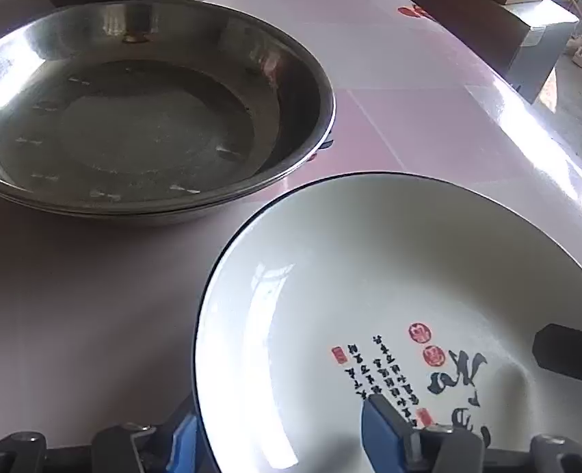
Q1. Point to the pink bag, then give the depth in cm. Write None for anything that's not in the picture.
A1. None

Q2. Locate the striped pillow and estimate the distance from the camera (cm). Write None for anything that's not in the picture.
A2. None

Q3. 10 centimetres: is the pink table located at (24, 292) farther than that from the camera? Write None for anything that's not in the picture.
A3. yes

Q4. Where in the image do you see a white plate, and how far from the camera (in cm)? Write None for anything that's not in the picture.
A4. (420, 313), 19.8 centimetres

